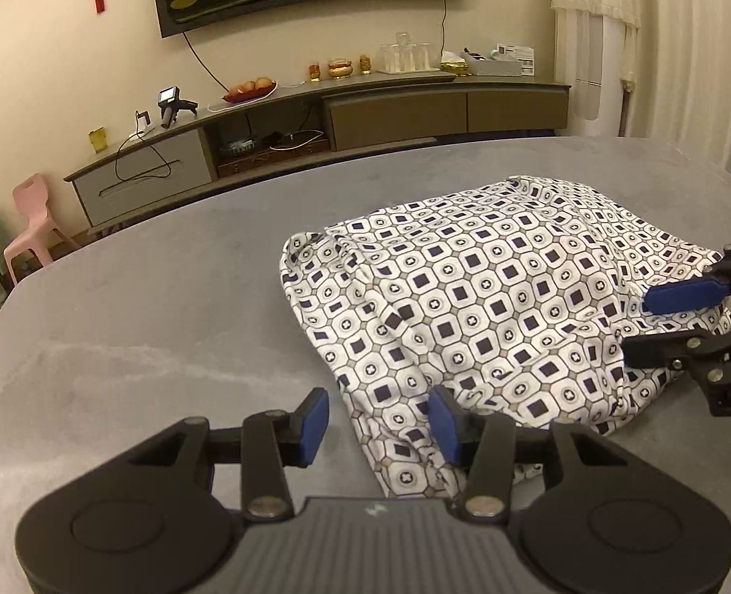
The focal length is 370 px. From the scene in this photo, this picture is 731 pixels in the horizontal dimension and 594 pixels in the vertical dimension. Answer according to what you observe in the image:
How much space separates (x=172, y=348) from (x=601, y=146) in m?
0.570

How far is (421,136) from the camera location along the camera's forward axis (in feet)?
4.710

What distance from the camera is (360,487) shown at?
13.6 cm

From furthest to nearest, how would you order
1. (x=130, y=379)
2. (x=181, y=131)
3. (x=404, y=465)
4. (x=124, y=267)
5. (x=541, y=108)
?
(x=541, y=108) → (x=181, y=131) → (x=124, y=267) → (x=130, y=379) → (x=404, y=465)

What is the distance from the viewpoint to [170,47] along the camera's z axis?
1195mm

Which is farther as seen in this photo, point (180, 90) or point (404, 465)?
point (180, 90)

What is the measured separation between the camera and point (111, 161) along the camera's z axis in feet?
3.758

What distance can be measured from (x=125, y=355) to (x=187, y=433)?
0.522 feet

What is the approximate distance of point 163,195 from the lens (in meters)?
1.303

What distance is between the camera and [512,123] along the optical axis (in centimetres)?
146.6

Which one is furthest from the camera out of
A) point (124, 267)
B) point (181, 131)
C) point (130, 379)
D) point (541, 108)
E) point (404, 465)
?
point (541, 108)

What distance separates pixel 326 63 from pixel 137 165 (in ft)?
3.105

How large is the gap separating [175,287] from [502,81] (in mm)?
1657

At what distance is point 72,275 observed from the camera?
0.309m

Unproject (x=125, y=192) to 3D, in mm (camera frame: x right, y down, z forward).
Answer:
(-984, -443, 1238)

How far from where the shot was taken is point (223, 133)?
4.643ft

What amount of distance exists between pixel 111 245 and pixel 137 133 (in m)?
1.315

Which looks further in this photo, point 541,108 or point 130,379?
point 541,108

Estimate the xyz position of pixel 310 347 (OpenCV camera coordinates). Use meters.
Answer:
(-0.030, 0.027, 0.196)

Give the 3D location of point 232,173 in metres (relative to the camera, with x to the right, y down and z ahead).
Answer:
(-0.542, -0.508, 1.379)

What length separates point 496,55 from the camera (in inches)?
59.12

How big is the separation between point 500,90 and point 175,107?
4.490 feet
